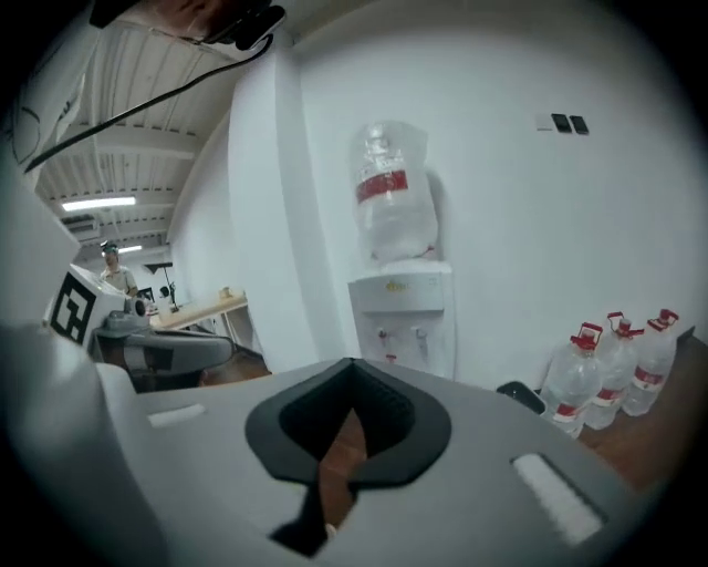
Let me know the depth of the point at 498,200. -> approx. 19 in
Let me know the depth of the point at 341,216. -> approx. 31 in
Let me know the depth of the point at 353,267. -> approx. 32 in
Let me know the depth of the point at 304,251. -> approx. 29 in
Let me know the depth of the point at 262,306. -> approx. 34 in
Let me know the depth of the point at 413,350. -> approx. 19 in
